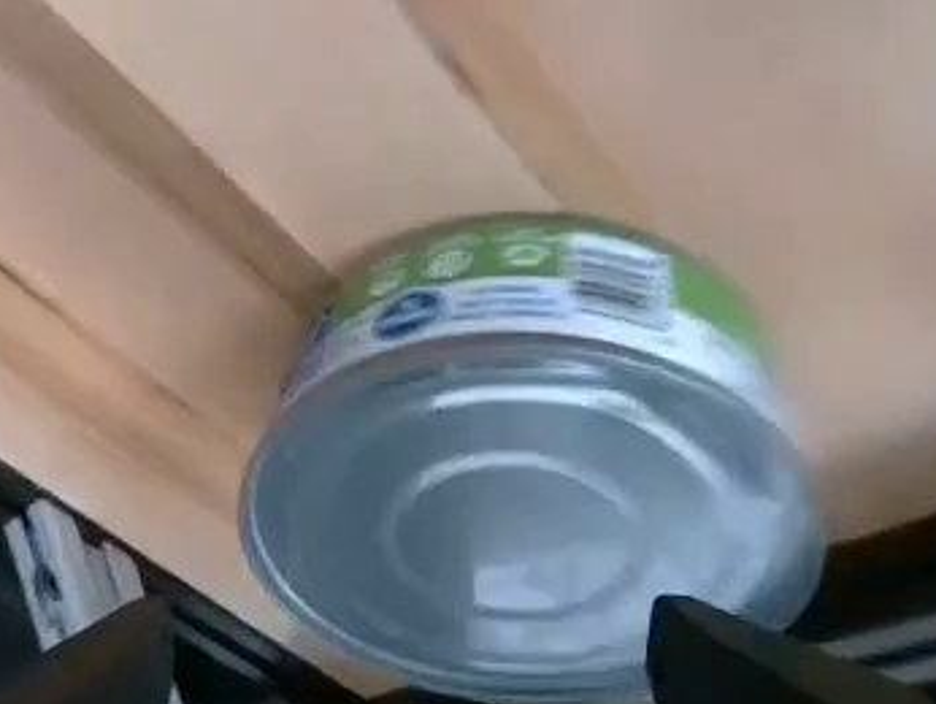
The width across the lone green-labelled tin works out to 3.2 inches.
